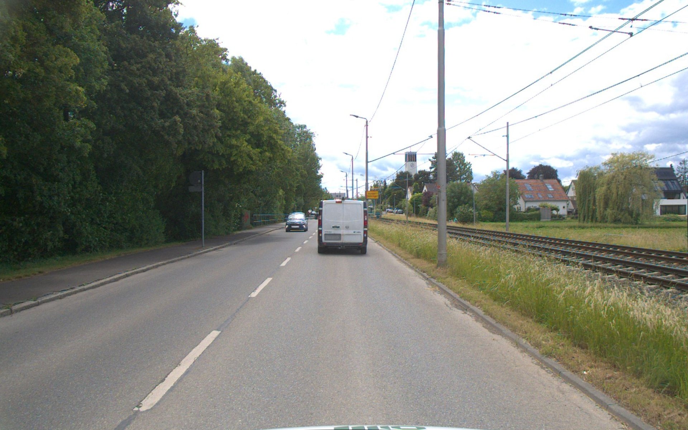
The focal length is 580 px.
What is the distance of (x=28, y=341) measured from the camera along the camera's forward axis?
7.16 meters

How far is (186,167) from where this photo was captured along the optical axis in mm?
30981

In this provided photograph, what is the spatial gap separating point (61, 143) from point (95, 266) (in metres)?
3.48

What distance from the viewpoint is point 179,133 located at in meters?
20.5

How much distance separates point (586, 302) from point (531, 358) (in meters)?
0.91

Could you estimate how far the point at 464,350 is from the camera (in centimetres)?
662

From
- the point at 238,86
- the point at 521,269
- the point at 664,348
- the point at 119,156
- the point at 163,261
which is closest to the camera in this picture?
the point at 664,348

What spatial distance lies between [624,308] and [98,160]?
19222mm

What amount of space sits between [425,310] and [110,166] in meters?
17.1

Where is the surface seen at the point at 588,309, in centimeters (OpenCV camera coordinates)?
(264, 103, 638)

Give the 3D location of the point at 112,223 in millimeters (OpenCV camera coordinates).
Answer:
(-9240, 439, 22542)

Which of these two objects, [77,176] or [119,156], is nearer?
[77,176]

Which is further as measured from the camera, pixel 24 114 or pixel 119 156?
pixel 119 156

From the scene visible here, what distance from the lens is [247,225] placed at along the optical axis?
5477 cm

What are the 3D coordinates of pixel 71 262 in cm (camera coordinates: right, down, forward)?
(-925, 160, 1923)

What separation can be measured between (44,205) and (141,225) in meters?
8.52

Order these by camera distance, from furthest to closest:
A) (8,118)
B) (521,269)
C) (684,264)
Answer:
(684,264)
(8,118)
(521,269)

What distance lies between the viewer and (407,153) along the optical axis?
46.4m

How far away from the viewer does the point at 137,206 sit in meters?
24.4

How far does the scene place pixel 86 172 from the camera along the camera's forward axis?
19.8 meters

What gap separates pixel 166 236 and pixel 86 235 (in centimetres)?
859

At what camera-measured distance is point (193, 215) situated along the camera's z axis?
34.5 metres

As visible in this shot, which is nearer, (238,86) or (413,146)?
(238,86)
